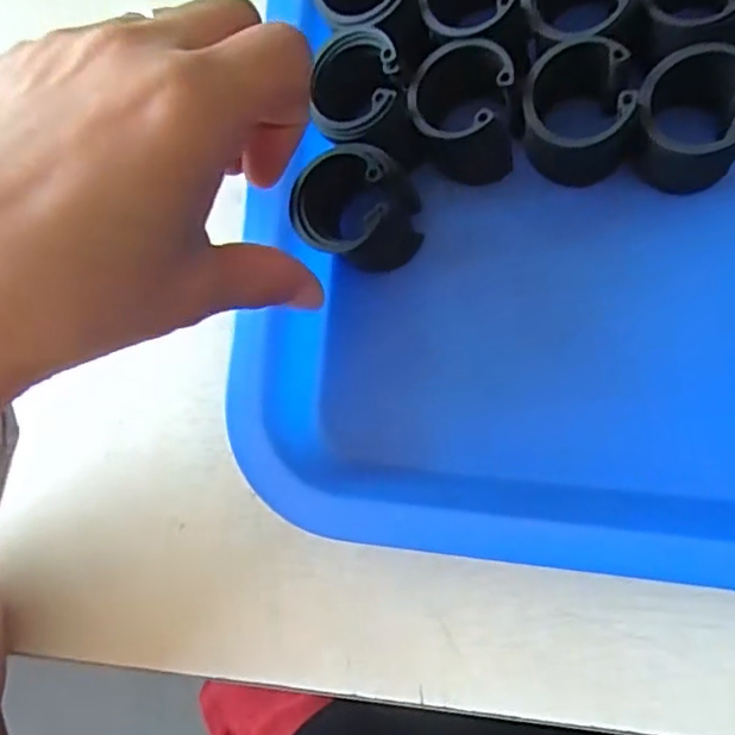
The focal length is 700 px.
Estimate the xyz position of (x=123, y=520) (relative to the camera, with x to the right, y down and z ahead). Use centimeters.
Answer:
(-9.4, 5.9, 27.0)

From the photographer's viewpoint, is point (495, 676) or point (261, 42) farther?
point (495, 676)

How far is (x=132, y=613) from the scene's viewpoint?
270 millimetres

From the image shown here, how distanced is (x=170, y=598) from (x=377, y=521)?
0.315 feet

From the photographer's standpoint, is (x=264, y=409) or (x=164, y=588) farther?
(x=164, y=588)

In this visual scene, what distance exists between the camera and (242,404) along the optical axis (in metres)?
0.236

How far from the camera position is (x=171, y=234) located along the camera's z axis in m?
0.174

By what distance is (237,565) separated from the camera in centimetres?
26.7

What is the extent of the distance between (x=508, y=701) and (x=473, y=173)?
19.0 cm

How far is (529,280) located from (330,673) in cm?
16.3

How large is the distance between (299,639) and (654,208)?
0.204 meters

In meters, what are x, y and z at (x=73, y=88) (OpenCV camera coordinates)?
(-0.065, -0.062, 0.156)

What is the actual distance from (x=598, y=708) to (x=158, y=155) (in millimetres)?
223

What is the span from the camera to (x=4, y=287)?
152 millimetres

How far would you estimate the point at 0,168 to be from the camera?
0.149 meters

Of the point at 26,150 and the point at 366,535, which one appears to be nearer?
the point at 26,150

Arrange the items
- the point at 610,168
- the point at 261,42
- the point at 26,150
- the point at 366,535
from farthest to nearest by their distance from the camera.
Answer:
the point at 610,168, the point at 366,535, the point at 261,42, the point at 26,150

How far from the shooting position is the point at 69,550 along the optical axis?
0.884 ft

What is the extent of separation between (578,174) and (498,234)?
0.116ft

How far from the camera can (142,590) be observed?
10.61 inches

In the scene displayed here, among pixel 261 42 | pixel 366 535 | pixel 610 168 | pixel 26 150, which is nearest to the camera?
pixel 26 150

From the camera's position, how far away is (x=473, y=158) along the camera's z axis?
0.260 m

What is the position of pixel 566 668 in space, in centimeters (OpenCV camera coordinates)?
(6.9, 10.4, 24.2)
